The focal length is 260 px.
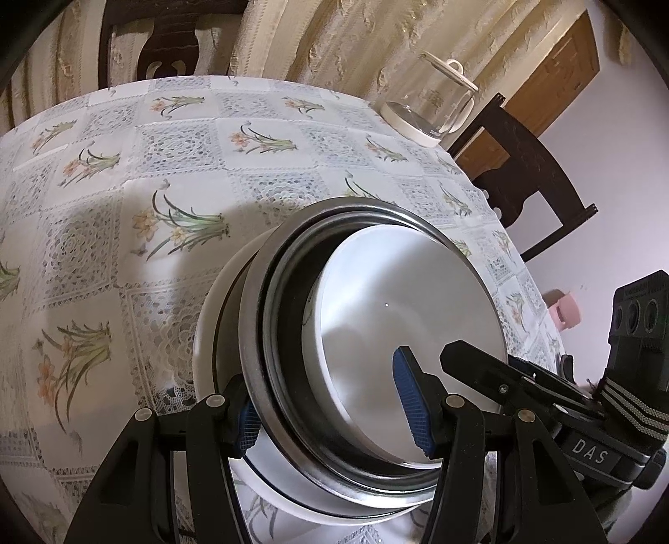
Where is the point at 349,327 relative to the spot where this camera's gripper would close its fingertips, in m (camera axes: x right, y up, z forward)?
(0.007, 0.011, 0.008)

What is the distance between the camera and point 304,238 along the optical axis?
112mm

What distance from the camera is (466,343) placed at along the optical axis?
0.11 m

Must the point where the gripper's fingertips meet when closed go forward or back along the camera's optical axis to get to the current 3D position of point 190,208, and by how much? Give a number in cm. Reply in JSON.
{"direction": "forward", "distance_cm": 4.9}

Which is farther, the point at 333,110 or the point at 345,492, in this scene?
the point at 333,110

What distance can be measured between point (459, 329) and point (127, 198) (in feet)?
0.88

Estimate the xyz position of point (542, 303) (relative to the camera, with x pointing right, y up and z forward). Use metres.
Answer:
(0.419, -0.041, 0.398)

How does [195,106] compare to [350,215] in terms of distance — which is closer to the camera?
[350,215]

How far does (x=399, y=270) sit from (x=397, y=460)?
0.10 m

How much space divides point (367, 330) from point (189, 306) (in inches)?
4.43

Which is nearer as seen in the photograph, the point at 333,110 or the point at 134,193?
the point at 134,193

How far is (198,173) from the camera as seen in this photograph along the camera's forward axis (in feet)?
0.65

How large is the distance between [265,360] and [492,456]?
0.865 feet

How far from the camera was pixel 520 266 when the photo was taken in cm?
41.1

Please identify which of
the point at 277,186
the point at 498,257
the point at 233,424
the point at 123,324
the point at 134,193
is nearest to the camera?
the point at 233,424

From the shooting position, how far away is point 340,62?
0.58 m

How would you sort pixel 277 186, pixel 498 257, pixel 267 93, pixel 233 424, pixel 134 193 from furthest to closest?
pixel 498 257, pixel 267 93, pixel 277 186, pixel 134 193, pixel 233 424

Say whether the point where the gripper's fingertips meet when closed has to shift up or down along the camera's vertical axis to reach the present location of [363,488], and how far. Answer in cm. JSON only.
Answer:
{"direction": "down", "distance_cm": 4.1}

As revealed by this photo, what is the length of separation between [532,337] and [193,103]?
0.60m

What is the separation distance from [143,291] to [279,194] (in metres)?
0.15

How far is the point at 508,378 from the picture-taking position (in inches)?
3.60

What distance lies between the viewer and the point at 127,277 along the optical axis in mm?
133

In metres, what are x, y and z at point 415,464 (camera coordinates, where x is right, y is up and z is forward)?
(0.031, -0.070, 0.079)

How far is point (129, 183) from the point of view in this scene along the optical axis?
0.529 feet

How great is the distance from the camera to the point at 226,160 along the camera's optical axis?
219mm

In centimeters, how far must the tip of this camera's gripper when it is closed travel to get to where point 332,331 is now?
1.0

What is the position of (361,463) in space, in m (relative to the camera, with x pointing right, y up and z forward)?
(0.010, -0.068, 0.080)
